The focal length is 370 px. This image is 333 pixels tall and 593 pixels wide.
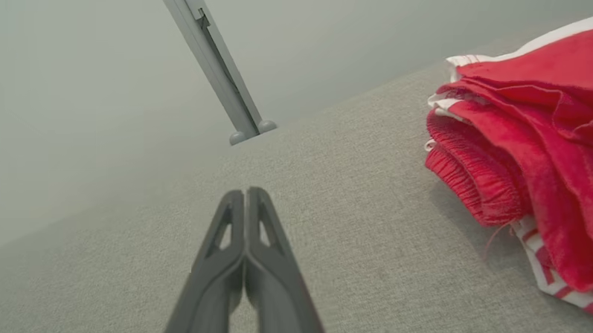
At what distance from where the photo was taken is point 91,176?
849mm

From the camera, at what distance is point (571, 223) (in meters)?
0.179

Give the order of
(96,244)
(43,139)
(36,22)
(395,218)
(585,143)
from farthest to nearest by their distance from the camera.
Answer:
1. (43,139)
2. (36,22)
3. (96,244)
4. (395,218)
5. (585,143)

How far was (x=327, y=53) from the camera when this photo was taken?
748mm

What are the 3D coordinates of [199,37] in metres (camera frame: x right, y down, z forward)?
(-0.197, -0.260, 0.709)

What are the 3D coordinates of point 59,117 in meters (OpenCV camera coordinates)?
(-0.545, -0.115, 0.758)

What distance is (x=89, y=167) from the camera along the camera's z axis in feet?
2.746

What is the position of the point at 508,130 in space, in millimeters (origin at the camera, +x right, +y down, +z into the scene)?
(102, -18, 198)

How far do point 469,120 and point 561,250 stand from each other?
0.073 meters

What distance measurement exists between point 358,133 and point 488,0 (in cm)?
52.3

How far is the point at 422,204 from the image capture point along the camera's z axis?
0.273 m

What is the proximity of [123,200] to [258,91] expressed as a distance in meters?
0.403

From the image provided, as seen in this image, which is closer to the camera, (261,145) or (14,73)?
(261,145)

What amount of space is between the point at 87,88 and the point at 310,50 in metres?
0.484

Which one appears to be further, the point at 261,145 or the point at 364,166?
the point at 261,145

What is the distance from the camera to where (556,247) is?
0.183 m

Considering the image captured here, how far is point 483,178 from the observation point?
0.204 m

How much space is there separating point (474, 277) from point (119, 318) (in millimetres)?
259

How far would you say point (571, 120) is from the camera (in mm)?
180

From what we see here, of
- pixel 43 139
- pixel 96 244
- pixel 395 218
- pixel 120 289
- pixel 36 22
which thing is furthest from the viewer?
pixel 43 139

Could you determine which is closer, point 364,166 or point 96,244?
point 364,166

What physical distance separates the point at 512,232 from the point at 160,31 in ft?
2.231

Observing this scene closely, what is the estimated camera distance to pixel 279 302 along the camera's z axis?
2.67 inches
